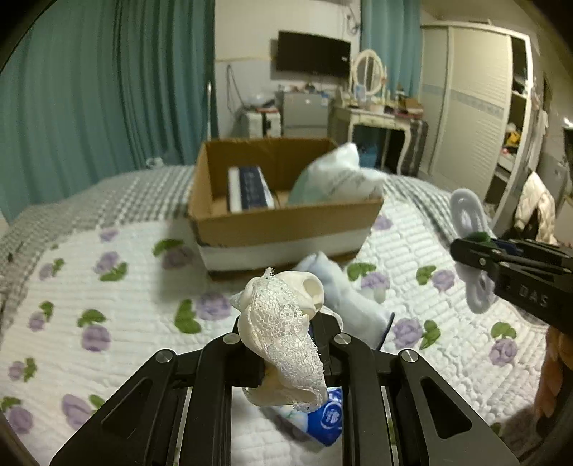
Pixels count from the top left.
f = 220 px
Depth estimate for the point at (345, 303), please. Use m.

0.205 m

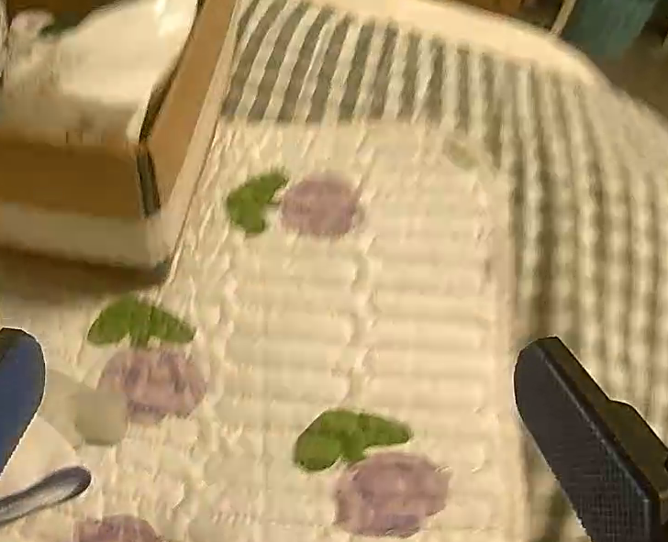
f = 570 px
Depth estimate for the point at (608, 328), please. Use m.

0.264 m

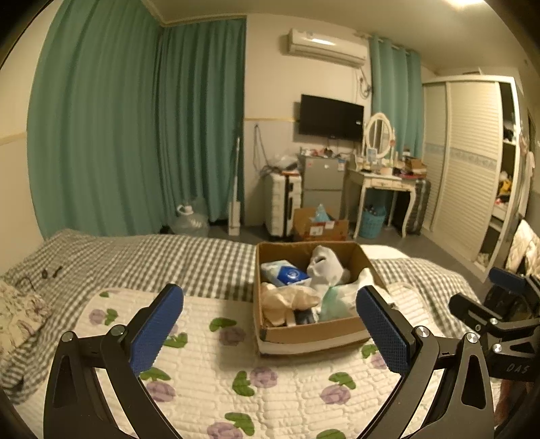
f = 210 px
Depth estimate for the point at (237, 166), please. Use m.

2.041 m

